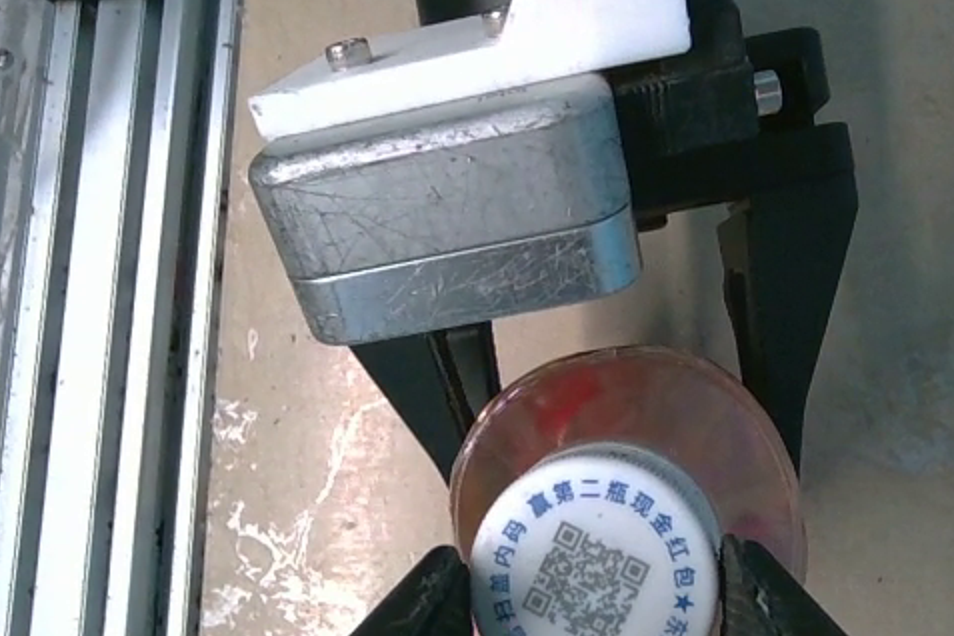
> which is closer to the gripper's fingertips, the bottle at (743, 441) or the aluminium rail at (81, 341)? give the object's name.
The bottle.
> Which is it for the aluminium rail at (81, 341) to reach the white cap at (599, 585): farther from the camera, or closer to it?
Closer.
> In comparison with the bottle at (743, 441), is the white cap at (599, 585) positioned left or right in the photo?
Left.
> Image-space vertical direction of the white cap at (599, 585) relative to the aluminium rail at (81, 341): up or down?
Down.
